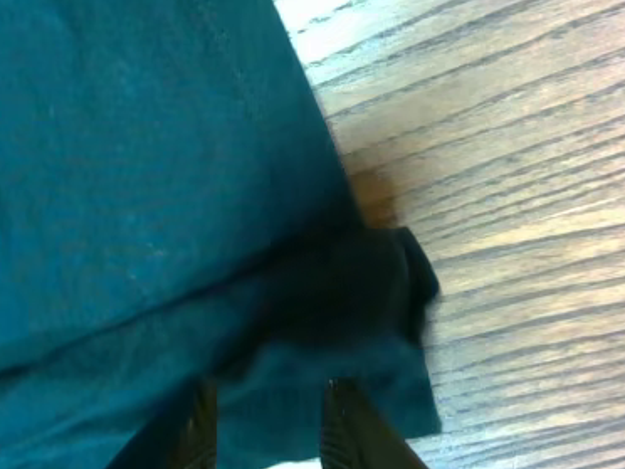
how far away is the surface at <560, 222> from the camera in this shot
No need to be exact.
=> 18 centimetres.
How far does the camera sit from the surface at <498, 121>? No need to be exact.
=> 17 centimetres.
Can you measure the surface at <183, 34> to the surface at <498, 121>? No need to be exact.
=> 10 centimetres.
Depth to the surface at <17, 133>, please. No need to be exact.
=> 17 centimetres.
